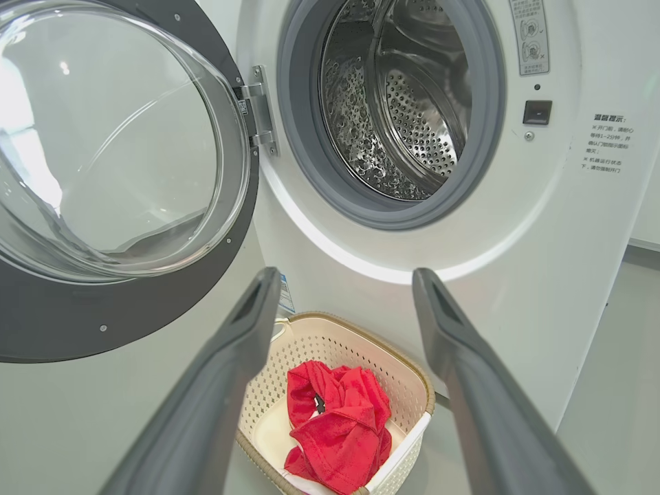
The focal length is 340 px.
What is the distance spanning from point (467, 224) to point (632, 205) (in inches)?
6.14

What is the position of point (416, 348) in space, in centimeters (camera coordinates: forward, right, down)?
(53.7, 13.9, 16.2)

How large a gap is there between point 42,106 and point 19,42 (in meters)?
0.049

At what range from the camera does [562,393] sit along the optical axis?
15.97 inches

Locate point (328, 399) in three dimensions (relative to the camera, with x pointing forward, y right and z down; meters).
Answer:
(0.454, -0.002, 0.208)

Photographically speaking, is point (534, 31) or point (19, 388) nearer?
point (534, 31)

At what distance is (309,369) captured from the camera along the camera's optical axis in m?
0.543

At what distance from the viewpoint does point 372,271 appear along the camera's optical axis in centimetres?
51.8

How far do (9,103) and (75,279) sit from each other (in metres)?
0.158

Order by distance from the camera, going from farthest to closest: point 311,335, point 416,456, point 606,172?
point 311,335, point 416,456, point 606,172

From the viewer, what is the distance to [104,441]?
595 millimetres

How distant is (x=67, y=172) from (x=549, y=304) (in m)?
0.502

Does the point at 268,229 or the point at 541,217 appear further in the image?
the point at 268,229

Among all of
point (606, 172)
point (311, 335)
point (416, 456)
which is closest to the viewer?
point (606, 172)

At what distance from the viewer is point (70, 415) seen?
65.8 centimetres

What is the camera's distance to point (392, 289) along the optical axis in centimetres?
50.8

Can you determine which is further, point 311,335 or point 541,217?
point 311,335

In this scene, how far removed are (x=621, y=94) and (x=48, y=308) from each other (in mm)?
522

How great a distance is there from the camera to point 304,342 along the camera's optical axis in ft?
1.931

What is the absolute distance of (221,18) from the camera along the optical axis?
1.608 ft

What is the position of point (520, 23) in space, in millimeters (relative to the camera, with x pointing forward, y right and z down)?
(301, 163, -193)

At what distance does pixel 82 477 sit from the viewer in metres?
0.533

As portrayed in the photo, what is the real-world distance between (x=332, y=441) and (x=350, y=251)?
0.894 feet
